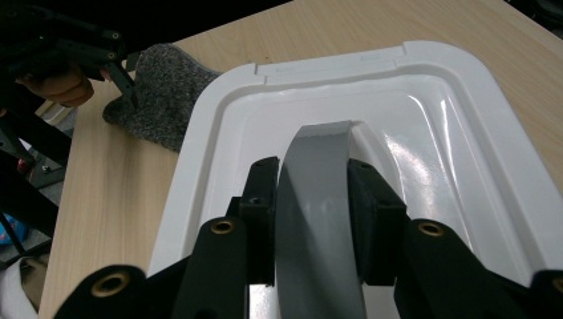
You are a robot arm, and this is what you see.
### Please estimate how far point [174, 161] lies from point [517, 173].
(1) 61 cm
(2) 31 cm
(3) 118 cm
2

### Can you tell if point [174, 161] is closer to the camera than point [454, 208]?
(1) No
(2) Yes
1

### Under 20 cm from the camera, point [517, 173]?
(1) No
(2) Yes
2

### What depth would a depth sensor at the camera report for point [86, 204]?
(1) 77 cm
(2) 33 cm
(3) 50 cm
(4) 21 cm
2

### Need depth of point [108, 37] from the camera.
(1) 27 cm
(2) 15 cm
1

